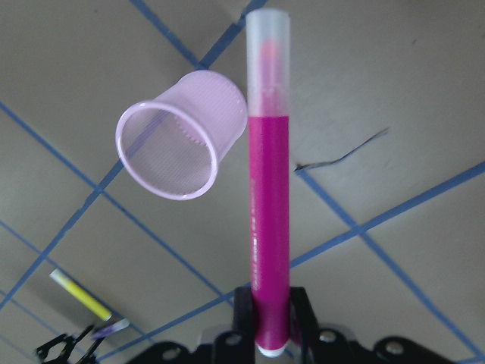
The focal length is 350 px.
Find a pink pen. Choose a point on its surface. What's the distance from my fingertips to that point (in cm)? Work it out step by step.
Where the fingertips would meet: pixel (270, 311), depth ~ 16.0 cm
Pink pen: pixel (268, 24), depth ~ 12.2 cm
Ahead = object depth - fingertip depth = 12.2 - 16.0 = -3.8 cm
Right of the fingertips ~ -0.3 cm
Down from the fingertips ~ -11.4 cm
Straight-line distance = sqrt(ahead**2 + right**2 + down**2) = sqrt((-3.8)**2 + (-0.3)**2 + (-11.4)**2) = 12.0 cm
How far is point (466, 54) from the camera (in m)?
0.272
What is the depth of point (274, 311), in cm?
14.0
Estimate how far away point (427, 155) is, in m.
0.323
